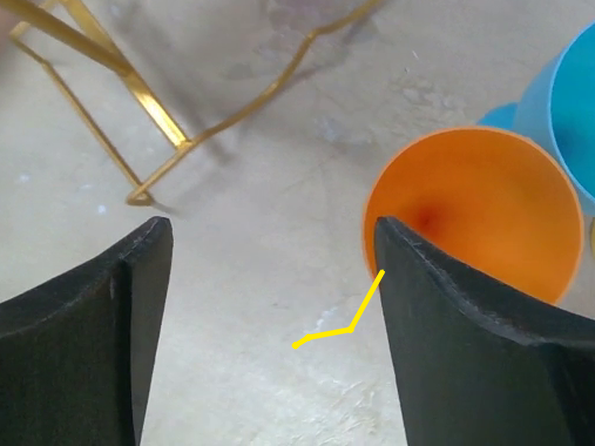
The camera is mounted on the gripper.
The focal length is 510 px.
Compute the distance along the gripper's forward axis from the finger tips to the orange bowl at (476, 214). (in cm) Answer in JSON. {"answer_cm": 7.3}
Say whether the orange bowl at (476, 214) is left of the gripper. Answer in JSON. {"answer": false}
